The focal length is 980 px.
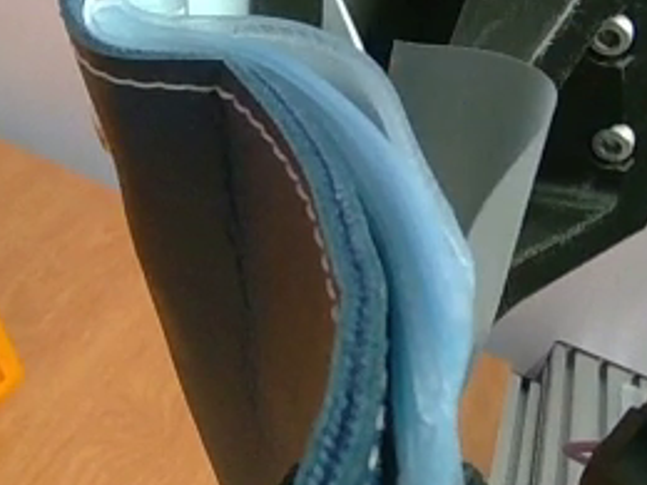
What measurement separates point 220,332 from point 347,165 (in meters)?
0.036

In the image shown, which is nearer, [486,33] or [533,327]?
[486,33]

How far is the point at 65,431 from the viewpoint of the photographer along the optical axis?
587 millimetres

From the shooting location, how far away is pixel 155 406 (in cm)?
62.7

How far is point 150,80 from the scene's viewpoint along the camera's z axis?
98mm

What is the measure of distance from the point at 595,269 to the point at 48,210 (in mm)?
448

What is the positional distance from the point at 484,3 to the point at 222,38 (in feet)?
0.176

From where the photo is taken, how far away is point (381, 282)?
3.27 inches

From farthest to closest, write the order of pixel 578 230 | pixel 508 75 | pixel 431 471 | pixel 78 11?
pixel 578 230 > pixel 508 75 > pixel 78 11 > pixel 431 471

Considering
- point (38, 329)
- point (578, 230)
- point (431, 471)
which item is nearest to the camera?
point (431, 471)

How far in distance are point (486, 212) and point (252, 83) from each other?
1.79 inches

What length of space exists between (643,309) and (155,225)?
0.764m

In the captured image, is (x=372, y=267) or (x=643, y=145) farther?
(x=643, y=145)

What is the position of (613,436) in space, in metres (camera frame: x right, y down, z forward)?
(0.154, 0.103, 0.518)

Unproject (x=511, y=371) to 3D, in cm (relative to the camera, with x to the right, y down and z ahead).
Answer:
(15.8, 10.7, 81.6)

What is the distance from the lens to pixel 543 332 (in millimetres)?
845

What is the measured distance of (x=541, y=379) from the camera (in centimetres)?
82.6

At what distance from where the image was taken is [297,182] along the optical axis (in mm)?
90

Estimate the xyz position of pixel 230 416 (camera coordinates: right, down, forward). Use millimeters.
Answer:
(-11, 21, 123)

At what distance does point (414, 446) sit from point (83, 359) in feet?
1.944

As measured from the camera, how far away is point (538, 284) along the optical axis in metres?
0.153

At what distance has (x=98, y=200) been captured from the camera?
2.692ft

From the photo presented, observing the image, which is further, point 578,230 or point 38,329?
point 38,329
